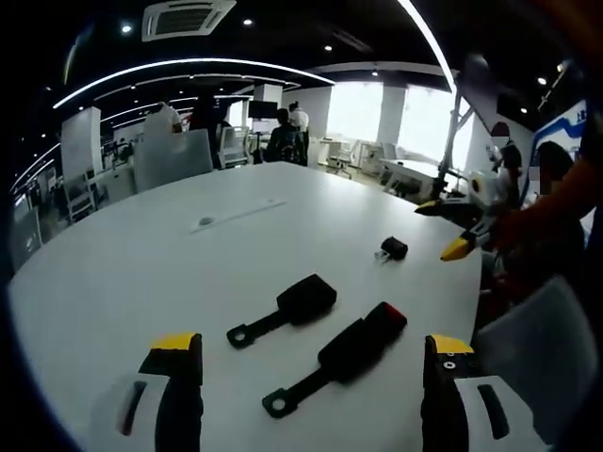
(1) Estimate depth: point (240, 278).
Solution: 30.4 cm
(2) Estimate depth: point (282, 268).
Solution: 33.4 cm
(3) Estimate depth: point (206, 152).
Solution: 90.5 cm
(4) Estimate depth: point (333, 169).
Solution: 409.9 cm
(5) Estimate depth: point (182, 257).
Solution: 32.6 cm
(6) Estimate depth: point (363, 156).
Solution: 422.2 cm
